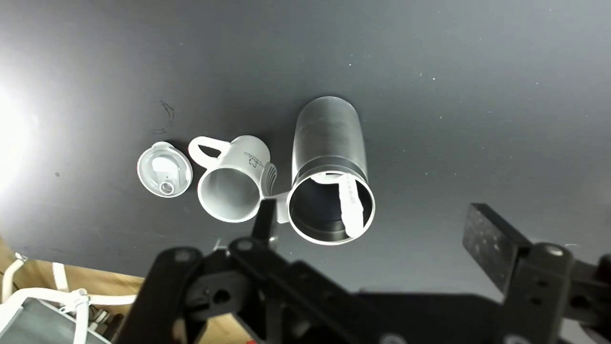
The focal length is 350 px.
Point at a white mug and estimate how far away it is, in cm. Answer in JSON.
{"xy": [227, 195], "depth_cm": 49.9}
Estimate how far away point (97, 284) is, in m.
1.701
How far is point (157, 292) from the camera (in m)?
0.091
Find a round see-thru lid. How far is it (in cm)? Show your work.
Position in the image: (164, 165)
Opposite edges: (145, 151), (184, 190)
Span in the image = √((184 - 145)² + (190 - 151)²) = 55 px
Real span ≈ 8.7 cm
Distance = focal length · real span / span in the image = 350 · 8.7 / 55 = 55.4 cm
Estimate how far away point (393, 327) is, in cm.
7.3
